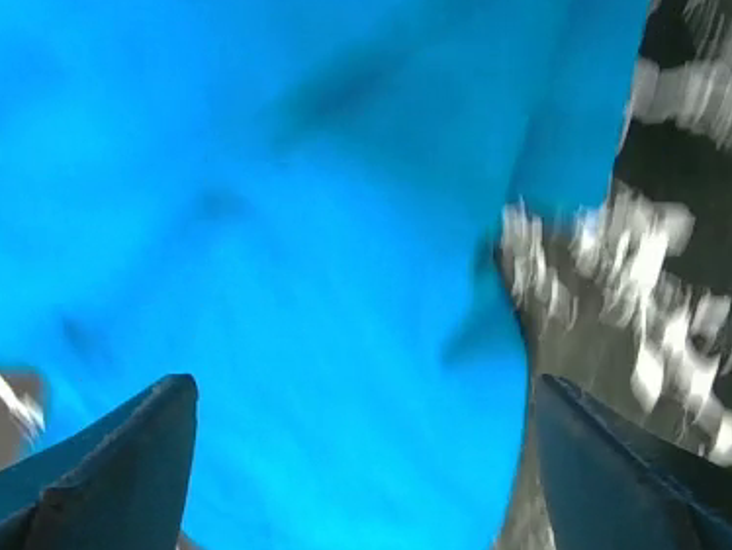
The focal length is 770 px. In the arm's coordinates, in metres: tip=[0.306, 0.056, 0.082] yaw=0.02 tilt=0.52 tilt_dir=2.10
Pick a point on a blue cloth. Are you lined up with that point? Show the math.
Blue cloth: pixel (118, 102)
Spot straight below the gripper: (431, 271)
Error right in the image: about -0.087 m
Error up in the image: about 0.043 m
Image right, in the arm's axes = (cos(yaw), sin(yaw)) = (cos(0.02), sin(0.02)) = (1.000, 0.020)
Image up, in the arm's axes = (-sin(yaw), cos(yaw)) = (-0.020, 1.000)
Move = error right * image right + error up * image up = -0.087 * (1.000, 0.020) + 0.043 * (-0.020, 1.000) = (-0.088, 0.041) m
Goal = tip + move = (0.306, 0.056) + (-0.088, 0.041) = (0.218, 0.097) m
Distance to move = sqrt((-0.088)^2 + 0.041^2) = 0.097 m
Lined up (within 0.02 m)? 0.097 >= 0.02, so no
